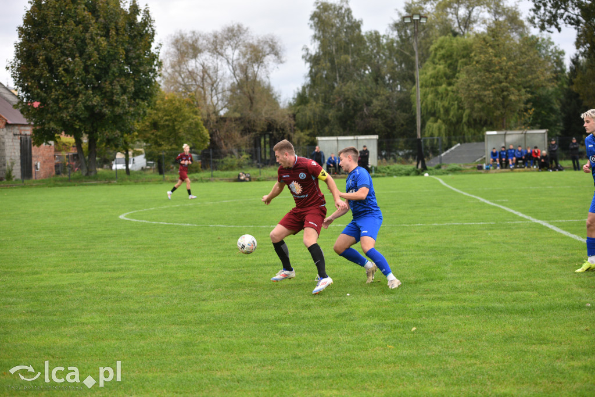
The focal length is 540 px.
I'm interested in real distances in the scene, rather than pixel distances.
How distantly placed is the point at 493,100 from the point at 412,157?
863 centimetres

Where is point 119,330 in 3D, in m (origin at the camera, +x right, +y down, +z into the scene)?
(-1.70, 1.26, 5.16)

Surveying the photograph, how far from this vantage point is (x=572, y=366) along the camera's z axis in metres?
4.00

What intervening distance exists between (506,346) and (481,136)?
42.7 metres

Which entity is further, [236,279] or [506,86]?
[506,86]

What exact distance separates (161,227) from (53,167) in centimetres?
3803

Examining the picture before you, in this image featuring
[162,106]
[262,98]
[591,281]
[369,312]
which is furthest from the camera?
[262,98]

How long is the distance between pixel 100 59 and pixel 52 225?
73.6 feet

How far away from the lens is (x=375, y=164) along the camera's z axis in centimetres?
3897

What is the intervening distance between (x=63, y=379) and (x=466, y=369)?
302 centimetres

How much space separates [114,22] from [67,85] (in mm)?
4961

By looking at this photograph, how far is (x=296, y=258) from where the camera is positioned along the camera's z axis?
29.0ft

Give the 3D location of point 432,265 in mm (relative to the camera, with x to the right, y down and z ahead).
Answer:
(1948, 968, 7828)

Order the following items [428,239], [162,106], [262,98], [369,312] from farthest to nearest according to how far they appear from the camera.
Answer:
[262,98] > [162,106] > [428,239] > [369,312]

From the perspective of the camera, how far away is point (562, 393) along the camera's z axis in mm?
3568

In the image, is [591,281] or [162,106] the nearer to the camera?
[591,281]

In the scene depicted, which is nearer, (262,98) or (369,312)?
(369,312)

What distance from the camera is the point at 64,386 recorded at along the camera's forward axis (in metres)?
3.95

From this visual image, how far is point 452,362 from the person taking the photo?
413cm

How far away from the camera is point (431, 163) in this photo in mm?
41031

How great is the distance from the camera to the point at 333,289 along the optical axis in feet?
21.9

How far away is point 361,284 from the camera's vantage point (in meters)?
6.89

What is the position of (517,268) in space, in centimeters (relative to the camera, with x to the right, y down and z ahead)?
(303, 96, 746)
